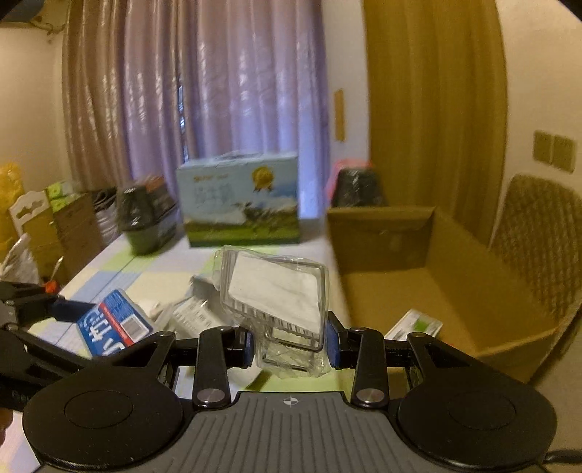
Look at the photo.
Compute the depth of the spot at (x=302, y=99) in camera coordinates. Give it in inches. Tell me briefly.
The range from the camera to the spot at (x=302, y=99) is 50.1 inches.
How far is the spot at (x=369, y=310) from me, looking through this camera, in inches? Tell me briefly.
The distance between the lens and the spot at (x=369, y=310) is 16.6 inches.
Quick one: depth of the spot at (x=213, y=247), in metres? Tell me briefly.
The spot at (x=213, y=247) is at a depth of 0.635 metres.
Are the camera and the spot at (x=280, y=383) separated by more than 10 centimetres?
yes
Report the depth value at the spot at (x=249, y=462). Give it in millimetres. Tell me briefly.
Measured from the camera, the spot at (x=249, y=462) is 38 millimetres away.
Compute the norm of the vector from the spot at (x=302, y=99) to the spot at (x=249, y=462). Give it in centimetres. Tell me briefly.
Measured in 3D, the distance from the spot at (x=302, y=99) to the spot at (x=249, y=462) is 150.1 centimetres.
